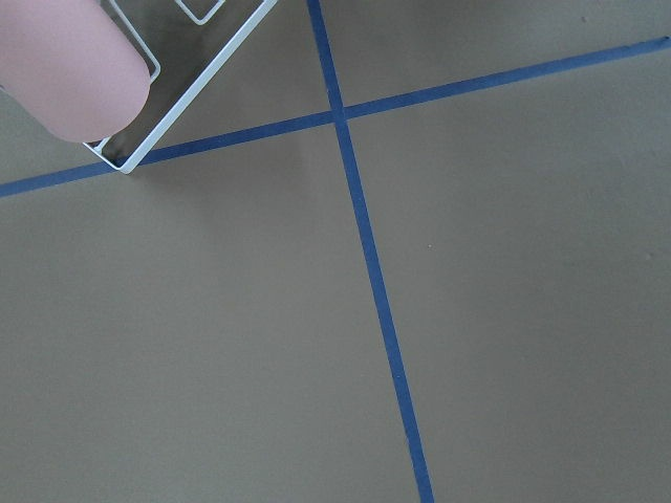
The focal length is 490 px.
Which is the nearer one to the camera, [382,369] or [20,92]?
[20,92]

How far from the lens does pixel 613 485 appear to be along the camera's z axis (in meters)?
0.36

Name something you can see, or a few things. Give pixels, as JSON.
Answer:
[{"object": "white wire cup rack", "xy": [157, 126]}]

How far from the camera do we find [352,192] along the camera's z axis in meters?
0.38

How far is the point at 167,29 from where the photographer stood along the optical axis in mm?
379

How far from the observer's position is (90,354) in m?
0.37

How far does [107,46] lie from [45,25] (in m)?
0.04

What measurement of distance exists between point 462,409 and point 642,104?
27.2cm

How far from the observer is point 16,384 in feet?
1.21

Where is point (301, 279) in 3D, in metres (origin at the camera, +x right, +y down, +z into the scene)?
(-0.026, 0.019, 0.371)

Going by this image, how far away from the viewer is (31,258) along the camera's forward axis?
37.4cm

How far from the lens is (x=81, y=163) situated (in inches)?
14.87

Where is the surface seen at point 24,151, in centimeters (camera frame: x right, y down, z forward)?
(-24.3, -8.0, 37.9)

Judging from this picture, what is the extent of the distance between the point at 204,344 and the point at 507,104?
29.6 cm

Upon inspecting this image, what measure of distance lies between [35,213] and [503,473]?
40.6 centimetres

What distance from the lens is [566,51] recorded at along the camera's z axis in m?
0.38

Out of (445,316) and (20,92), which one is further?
(445,316)
